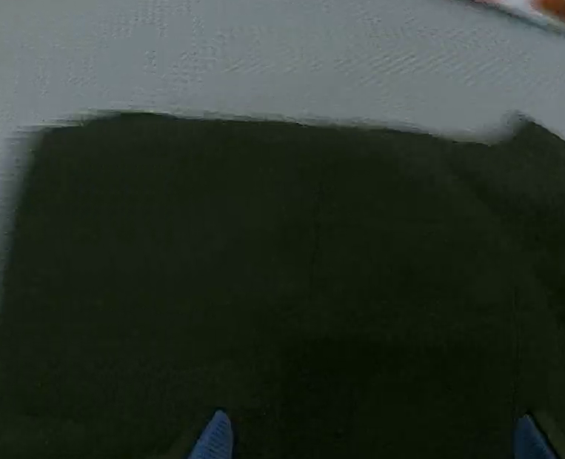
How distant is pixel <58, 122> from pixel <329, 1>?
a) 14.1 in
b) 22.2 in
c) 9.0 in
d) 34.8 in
c) 9.0 in
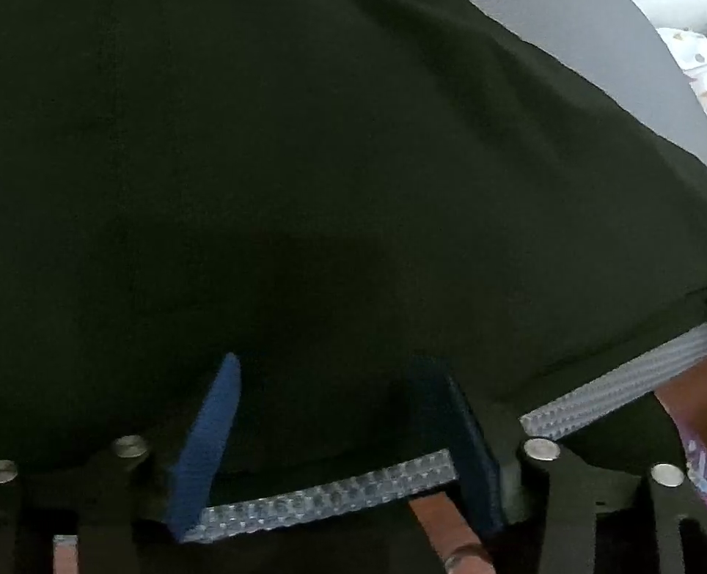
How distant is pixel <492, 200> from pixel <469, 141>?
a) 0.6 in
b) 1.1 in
b) 1.1 in
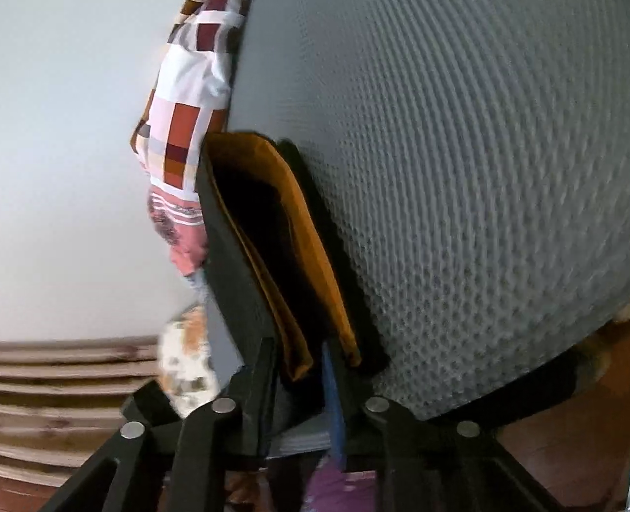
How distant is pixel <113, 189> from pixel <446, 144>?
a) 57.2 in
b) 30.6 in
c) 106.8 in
b) 30.6 in
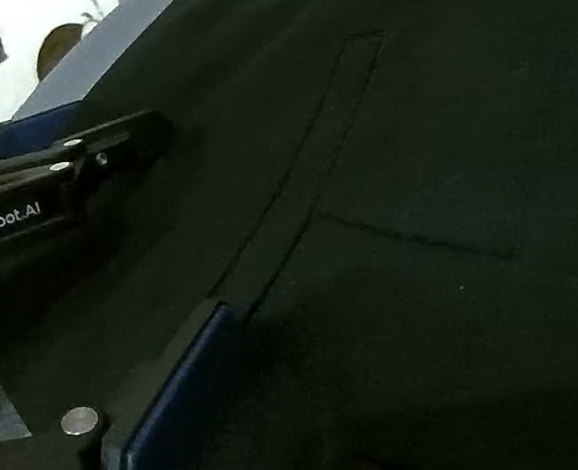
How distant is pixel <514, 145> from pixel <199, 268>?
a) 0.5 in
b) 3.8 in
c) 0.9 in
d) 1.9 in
b) 3.8 in
